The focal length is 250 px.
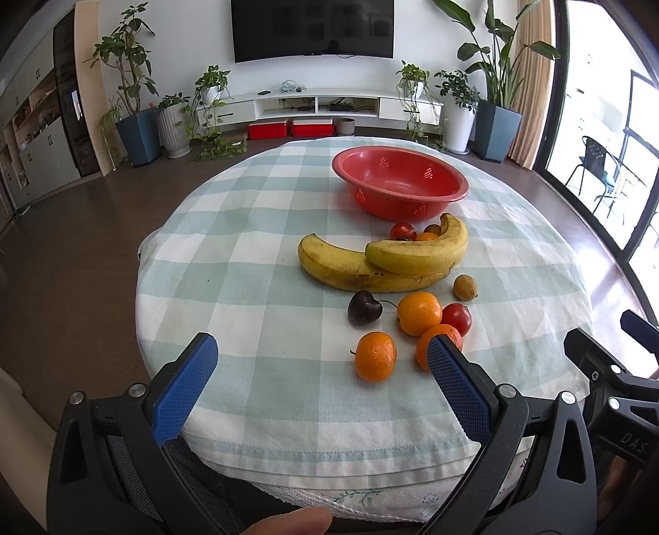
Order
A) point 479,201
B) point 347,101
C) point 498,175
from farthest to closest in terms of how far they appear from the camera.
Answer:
point 347,101 → point 498,175 → point 479,201

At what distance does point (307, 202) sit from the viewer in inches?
14.57

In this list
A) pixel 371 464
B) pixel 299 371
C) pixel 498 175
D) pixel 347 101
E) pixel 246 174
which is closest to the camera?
pixel 371 464

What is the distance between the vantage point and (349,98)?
6.086 ft

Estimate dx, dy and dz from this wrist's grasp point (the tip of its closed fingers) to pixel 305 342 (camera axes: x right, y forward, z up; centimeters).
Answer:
(-1.4, 8.2, -3.2)

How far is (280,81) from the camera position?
177.7 cm

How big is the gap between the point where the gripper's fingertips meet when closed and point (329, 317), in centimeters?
10.1

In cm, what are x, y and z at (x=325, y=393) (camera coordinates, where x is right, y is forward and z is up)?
(0.2, 17.9, -9.9)

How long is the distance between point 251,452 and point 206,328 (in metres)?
0.12

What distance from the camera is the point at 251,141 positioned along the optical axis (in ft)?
6.45

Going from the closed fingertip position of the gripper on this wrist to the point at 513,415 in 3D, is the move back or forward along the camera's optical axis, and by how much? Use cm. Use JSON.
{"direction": "back", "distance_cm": 8.1}

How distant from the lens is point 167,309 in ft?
0.77

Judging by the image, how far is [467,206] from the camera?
0.37m

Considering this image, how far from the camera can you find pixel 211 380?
0.601ft

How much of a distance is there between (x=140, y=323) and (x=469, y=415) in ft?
0.97

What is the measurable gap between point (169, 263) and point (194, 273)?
0.05 metres

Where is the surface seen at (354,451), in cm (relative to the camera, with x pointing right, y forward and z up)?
(2.3, 14.3, -13.1)

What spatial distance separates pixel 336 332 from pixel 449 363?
0.14m

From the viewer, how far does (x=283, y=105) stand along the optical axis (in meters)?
1.92

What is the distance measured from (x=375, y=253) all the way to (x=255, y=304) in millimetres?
123

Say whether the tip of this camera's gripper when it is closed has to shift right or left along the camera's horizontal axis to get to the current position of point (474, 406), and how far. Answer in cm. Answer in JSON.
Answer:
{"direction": "right", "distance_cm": 5.0}

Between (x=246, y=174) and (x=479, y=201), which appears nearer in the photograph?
(x=479, y=201)

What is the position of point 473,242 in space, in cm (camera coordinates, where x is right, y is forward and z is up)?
(20.5, 30.2, 3.0)

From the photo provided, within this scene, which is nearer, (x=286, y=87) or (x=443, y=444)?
(x=443, y=444)

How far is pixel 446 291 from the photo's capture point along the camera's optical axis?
0.25m

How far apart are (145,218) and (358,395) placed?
160.6 cm

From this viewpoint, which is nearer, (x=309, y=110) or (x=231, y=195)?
(x=231, y=195)
